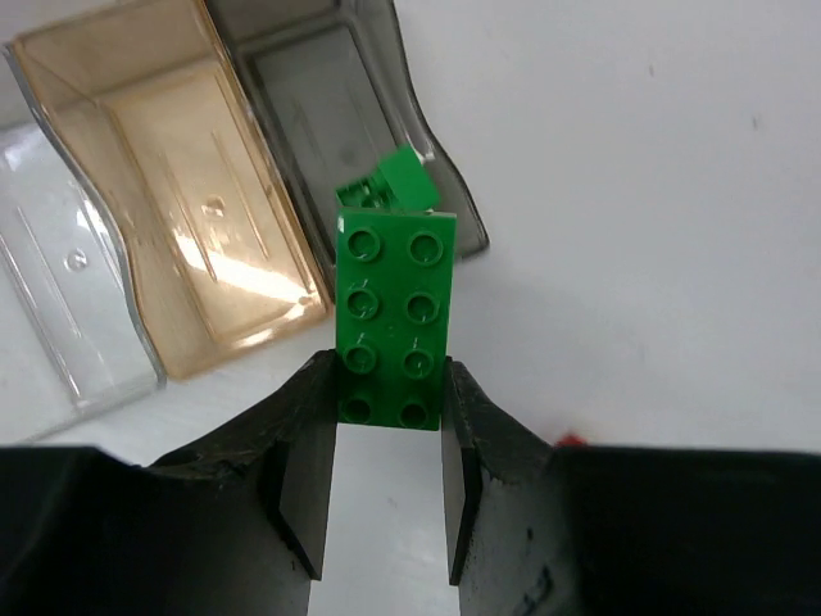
The small green block at 394,253 width? Roughly 0.031 m
How far is the small green block at 394,253 from me, looking through this camera? Roughly 0.135 m
What's the physical length of the small green block at 394,253? Roughly 0.061 m
